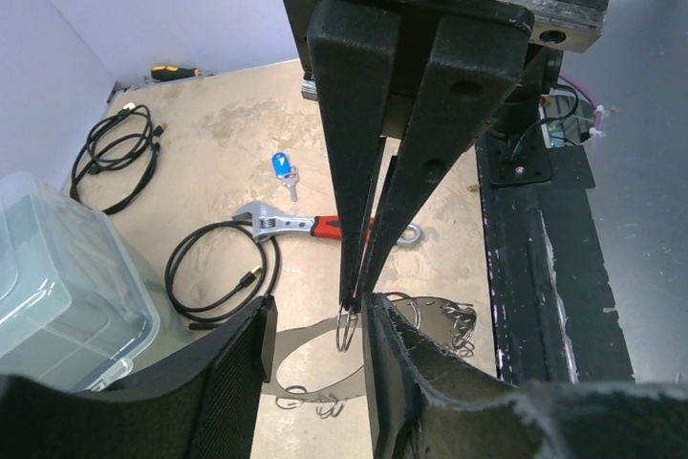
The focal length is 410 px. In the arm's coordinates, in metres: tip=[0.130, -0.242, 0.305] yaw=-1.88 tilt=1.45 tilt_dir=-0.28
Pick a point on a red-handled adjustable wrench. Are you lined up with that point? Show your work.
Red-handled adjustable wrench: pixel (272, 224)
Where the gripper would land if lowered straight down: (419, 432)
Error right in the picture ≈ -0.163 m
Error up in the picture ≈ 0.255 m
Picture right, in the arm's axes = (cos(yaw), sin(yaw)) = (cos(-1.88), sin(-1.88)) = (-0.304, -0.953)
Picture up, in the arm's axes = (-sin(yaw), cos(yaw)) = (0.953, -0.304)
Move = error right · picture right + error up · picture up = -0.163 · (-0.304, -0.953) + 0.255 · (0.953, -0.304) = (0.293, 0.078) m
Target = tip + move = (0.130, -0.242) + (0.293, 0.078) = (0.423, -0.164) m
Length of the move = √(0.293² + 0.078²) = 0.303 m
Lined up (within 0.02 m)? 0.303 ≥ 0.02, so no
